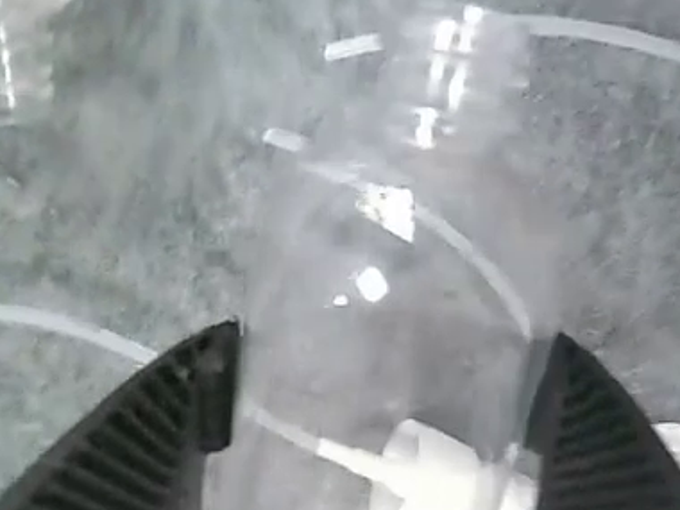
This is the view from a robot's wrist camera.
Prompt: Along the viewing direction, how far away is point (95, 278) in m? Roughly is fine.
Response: 0.17

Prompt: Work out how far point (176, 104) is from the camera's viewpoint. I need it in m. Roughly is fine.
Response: 0.16

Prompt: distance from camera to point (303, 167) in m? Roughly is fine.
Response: 0.16

